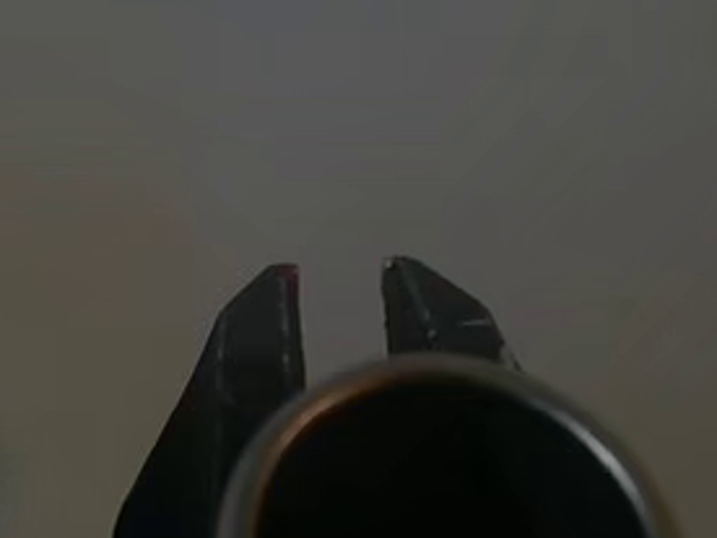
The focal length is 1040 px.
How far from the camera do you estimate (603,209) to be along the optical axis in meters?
0.336

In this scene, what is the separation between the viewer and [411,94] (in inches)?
11.44

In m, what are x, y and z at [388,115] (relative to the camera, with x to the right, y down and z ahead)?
(0.008, -0.044, 0.293)

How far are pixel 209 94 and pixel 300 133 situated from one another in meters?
0.029

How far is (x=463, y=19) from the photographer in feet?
0.915

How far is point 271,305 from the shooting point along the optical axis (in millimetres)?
95

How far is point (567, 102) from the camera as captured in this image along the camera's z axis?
306 mm

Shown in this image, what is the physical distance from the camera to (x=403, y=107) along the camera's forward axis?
0.293 metres

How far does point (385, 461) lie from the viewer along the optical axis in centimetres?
6.8

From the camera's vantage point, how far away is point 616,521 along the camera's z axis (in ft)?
0.208

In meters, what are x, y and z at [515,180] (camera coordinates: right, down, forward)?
(0.048, -0.027, 0.320)

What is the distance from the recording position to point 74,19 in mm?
252

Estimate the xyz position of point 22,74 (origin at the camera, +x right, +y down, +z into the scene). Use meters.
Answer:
(-0.086, -0.050, 0.258)
